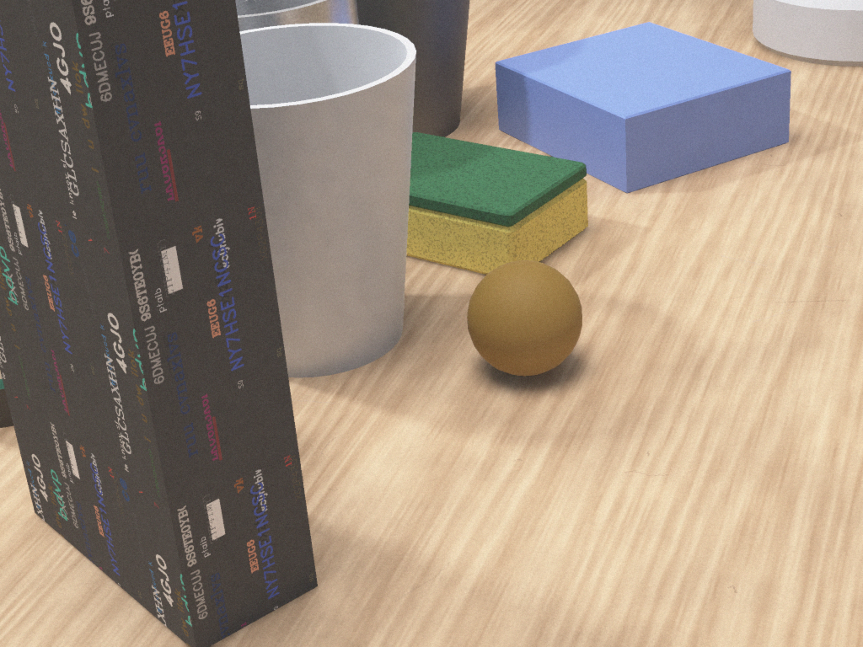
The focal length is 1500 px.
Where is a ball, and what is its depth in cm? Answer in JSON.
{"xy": [524, 318], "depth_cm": 49.8}
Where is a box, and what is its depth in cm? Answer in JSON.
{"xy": [643, 104], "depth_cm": 65.3}
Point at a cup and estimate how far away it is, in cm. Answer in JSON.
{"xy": [334, 184], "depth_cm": 49.3}
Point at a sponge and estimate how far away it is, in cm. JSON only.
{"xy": [490, 203], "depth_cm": 58.4}
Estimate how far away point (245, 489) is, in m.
0.40
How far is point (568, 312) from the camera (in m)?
0.50
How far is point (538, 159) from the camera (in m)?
0.62
